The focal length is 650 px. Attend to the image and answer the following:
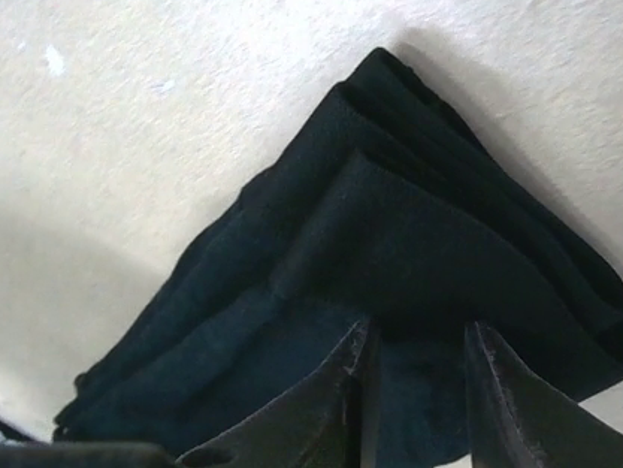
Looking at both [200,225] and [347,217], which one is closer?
[347,217]

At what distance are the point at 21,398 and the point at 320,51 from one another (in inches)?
10.40

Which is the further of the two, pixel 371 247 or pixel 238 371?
pixel 238 371

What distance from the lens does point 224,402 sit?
8.88 inches

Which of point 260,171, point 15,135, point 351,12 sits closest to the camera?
point 351,12

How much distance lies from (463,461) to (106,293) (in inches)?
5.38

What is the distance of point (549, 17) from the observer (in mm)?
115

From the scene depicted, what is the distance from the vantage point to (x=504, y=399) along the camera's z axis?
0.297 ft

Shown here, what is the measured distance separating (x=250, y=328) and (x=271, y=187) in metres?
0.047

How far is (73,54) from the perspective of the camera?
0.187 metres

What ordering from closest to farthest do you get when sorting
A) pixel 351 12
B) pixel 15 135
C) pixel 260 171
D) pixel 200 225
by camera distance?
pixel 351 12 < pixel 260 171 < pixel 200 225 < pixel 15 135

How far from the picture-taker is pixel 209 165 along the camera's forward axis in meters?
0.182

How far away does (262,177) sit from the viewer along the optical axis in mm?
171

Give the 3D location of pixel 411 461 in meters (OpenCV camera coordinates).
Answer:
(0.029, 0.066, 0.182)

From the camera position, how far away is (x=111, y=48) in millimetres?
178

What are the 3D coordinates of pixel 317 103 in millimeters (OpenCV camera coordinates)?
(2, -30, 153)

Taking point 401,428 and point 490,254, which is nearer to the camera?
point 490,254

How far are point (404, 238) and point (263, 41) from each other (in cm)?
5.4

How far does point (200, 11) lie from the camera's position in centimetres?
15.7

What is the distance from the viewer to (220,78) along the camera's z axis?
0.539ft

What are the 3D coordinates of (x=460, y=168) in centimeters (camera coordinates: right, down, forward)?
(3.2, -1.4, 13.5)

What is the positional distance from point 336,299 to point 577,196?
6.6 centimetres

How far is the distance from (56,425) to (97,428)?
6.2 cm
